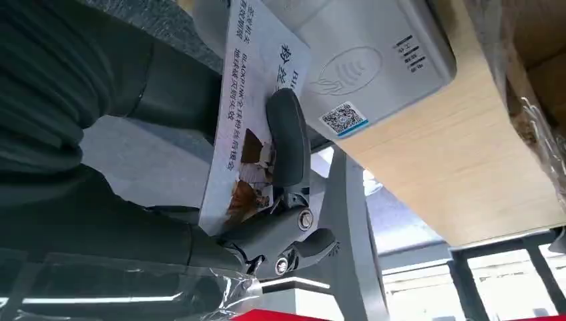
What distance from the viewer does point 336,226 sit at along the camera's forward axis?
128.0 cm

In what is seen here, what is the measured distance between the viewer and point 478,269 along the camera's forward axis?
2863 mm

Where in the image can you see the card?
(250,114)

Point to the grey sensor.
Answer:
(361,60)

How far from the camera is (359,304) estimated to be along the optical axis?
1.08 m
